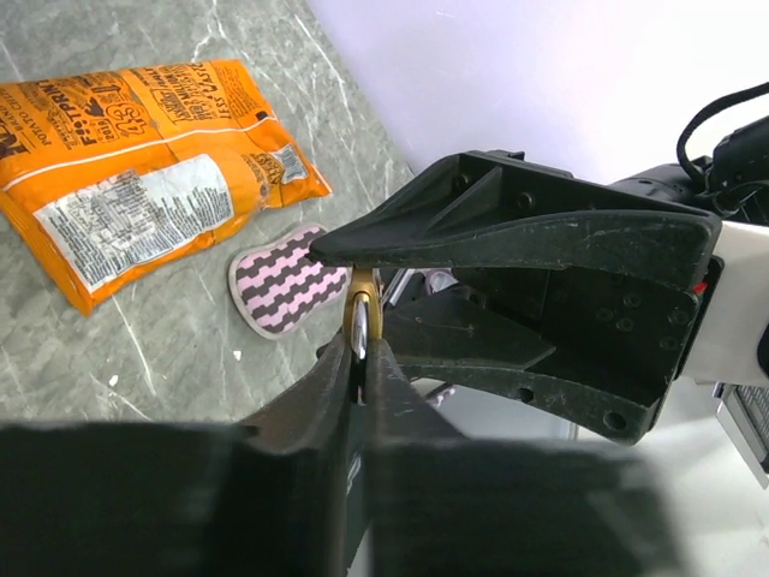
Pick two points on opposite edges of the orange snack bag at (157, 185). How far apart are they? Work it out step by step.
Real size ≈ 15.6 cm
Edges: (101, 73), (191, 252)
Size in the image = sqrt((191 - 101)^2 + (252 - 73)^2) = 200 px
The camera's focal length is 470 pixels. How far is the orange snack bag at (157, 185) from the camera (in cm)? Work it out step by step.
Distance = focal length * real size / size in the image = 470 * 15.6 / 200 = 36.7 cm
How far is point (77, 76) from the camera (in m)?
0.36
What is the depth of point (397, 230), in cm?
16.6
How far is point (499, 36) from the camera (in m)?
0.61
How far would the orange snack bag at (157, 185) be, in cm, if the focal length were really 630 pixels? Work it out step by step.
Distance = focal length * real size / size in the image = 630 * 15.6 / 200 = 49.1 cm
